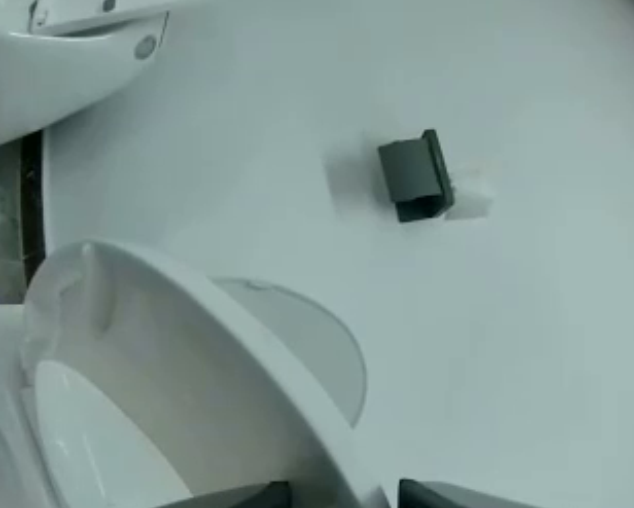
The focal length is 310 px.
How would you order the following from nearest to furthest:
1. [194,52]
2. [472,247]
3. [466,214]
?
[466,214] → [472,247] → [194,52]

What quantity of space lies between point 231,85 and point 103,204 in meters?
0.443

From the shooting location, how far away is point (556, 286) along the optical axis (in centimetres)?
69.9

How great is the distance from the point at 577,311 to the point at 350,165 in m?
0.729

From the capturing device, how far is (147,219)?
0.733m

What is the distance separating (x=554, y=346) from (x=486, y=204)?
1.452ft

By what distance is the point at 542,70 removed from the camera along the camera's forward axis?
2.689ft

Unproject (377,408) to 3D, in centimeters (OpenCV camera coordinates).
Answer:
(13.9, 35.5, 64.8)

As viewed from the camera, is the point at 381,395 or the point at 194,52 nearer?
the point at 381,395

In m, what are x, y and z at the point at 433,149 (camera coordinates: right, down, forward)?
(0.244, -0.233, 0.649)

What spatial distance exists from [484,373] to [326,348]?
1.605ft

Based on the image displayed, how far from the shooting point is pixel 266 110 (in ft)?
2.556

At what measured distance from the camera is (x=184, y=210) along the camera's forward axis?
2.410ft

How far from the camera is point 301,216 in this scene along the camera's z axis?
28.67 inches

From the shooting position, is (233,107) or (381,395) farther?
(233,107)

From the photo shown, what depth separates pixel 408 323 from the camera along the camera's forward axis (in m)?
0.683

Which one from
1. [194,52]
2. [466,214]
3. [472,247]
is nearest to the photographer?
[466,214]

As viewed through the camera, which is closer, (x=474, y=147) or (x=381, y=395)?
(x=381, y=395)

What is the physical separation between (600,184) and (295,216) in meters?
0.918

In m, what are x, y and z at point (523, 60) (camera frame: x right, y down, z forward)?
(0.622, -0.645, 0.823)

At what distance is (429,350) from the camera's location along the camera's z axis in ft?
2.202

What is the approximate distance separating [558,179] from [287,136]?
74.9 cm

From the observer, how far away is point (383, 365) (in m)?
0.666
